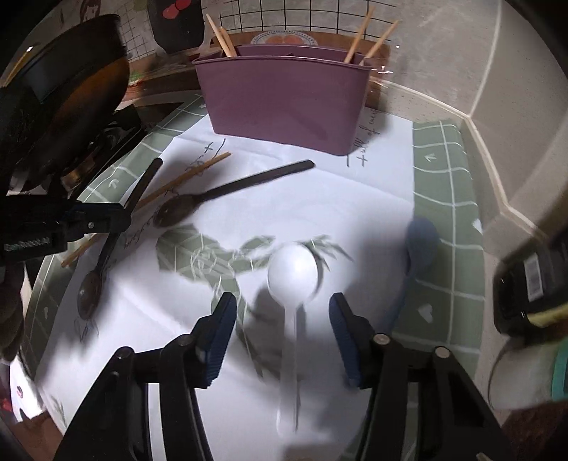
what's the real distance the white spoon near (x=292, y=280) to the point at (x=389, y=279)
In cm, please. 7.4 cm
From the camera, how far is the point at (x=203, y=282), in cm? 15.4 cm
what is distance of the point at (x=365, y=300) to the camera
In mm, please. 143 mm
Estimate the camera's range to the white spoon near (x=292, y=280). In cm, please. 15.1 cm
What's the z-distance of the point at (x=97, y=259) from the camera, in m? 0.159 m
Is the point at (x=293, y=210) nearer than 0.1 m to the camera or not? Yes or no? no
